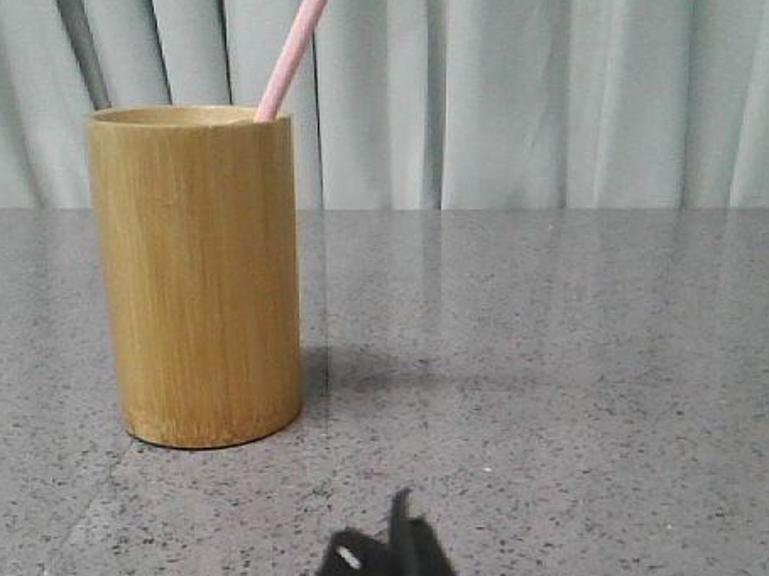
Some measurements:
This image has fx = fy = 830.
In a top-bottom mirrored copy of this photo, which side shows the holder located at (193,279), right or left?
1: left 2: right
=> 1
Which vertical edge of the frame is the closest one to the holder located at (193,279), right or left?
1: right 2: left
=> 2
